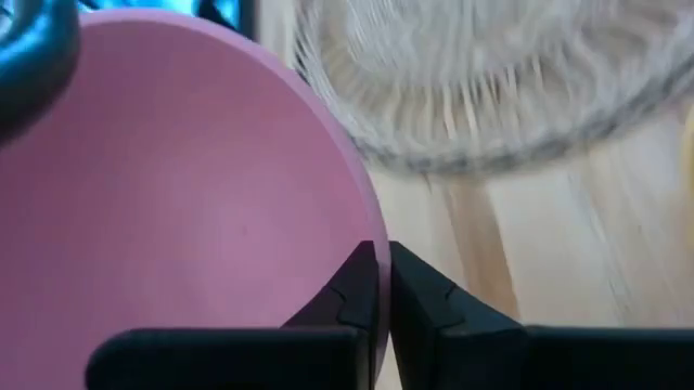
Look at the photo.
The real-world distance between point (x=277, y=190) and point (x=84, y=236) is approximately 7.7 cm.
The direct distance between point (x=473, y=113) and point (x=104, y=200) works out to 22.0 cm.
The depth at point (x=313, y=252) is 12.3 cm.
Weighing point (x=473, y=113) against point (x=75, y=317) for camera distance, the nearer is point (x=75, y=317).
Point (x=277, y=190) lies at roughly 12.6 cm from the camera.
